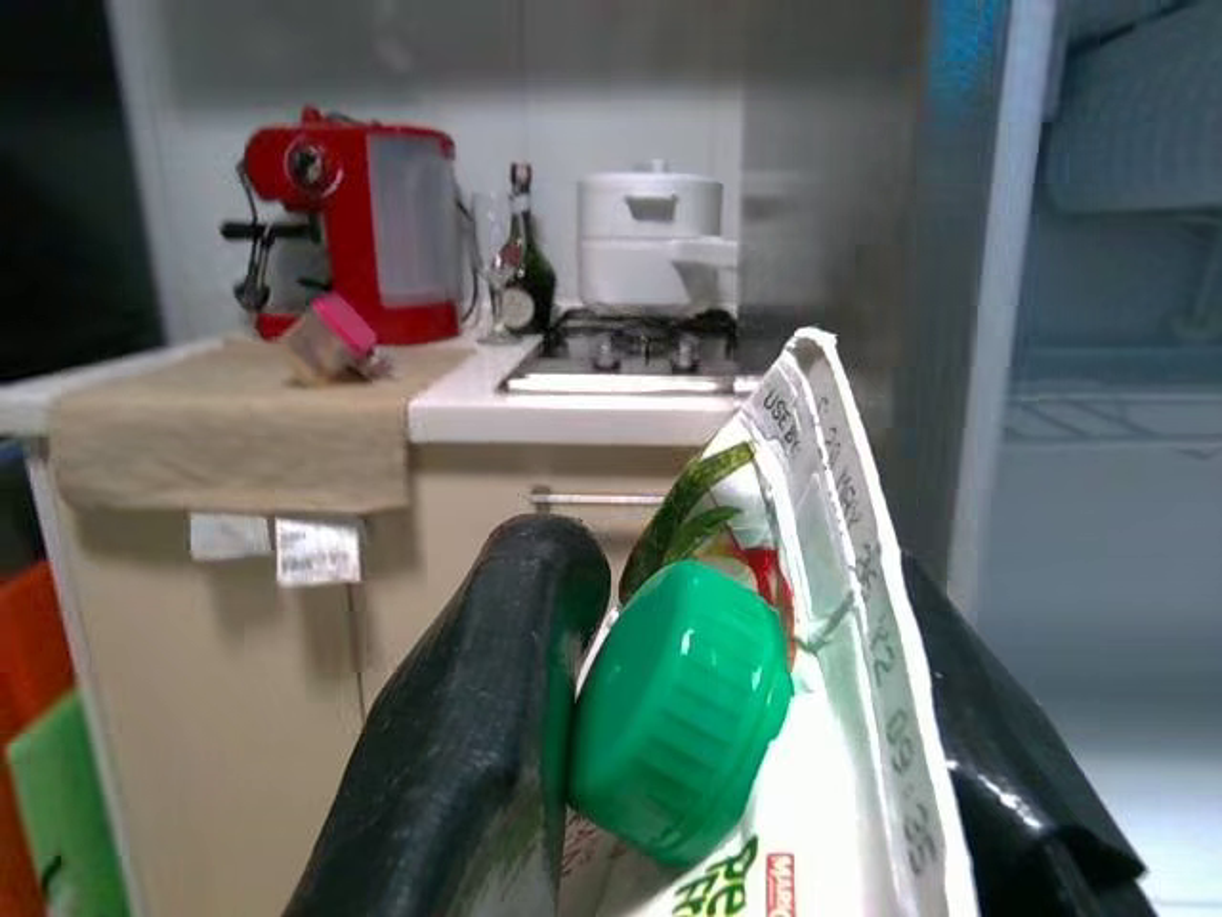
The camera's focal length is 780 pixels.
true distance the green cap near 690,688 to the red coffee machine near 371,186: 1008 mm
estimated width of the green cap: 20 mm
the green cap depth estimate: 72 mm
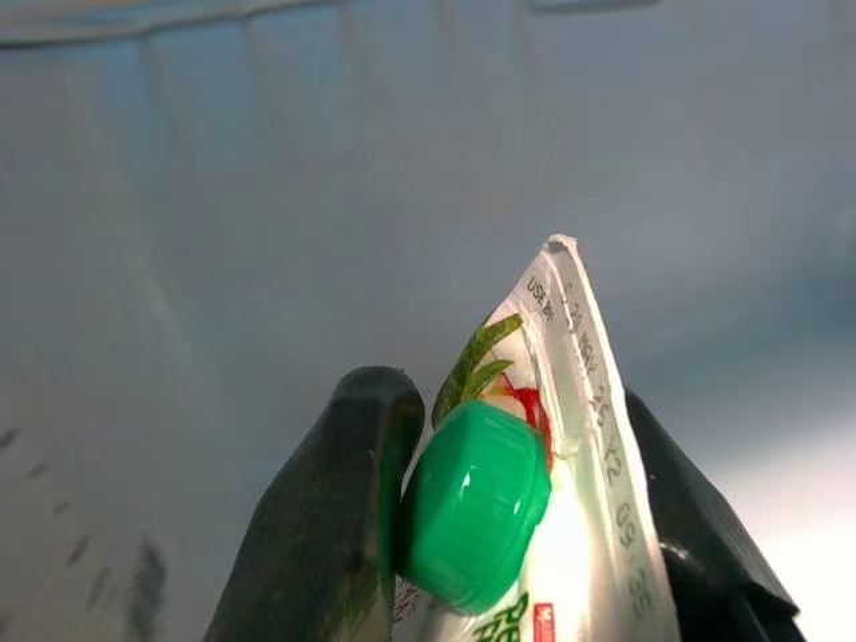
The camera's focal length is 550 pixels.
the green cap depth estimate: 65 mm
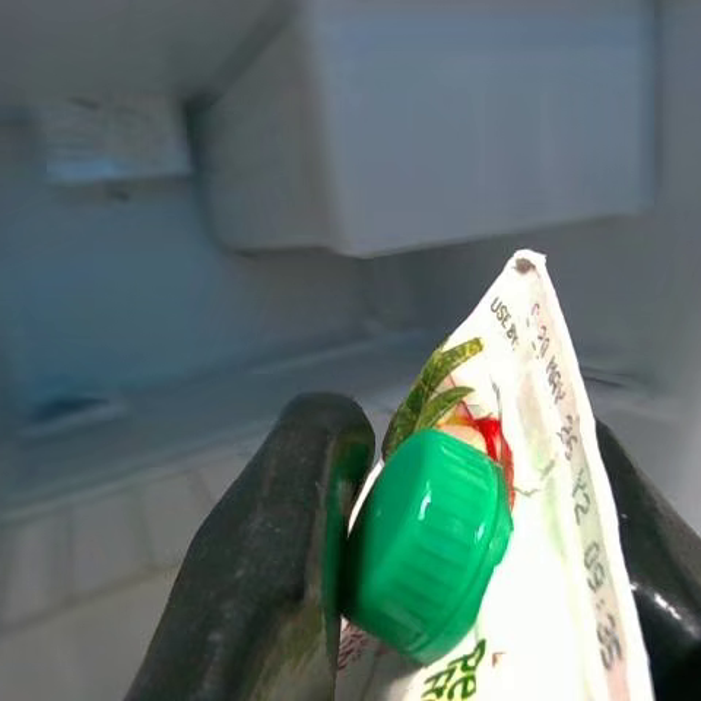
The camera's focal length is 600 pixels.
the green cap depth estimate: 68 mm
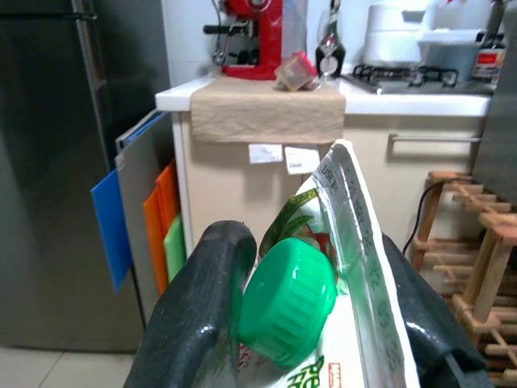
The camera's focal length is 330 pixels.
the green cap depth estimate: 73 mm
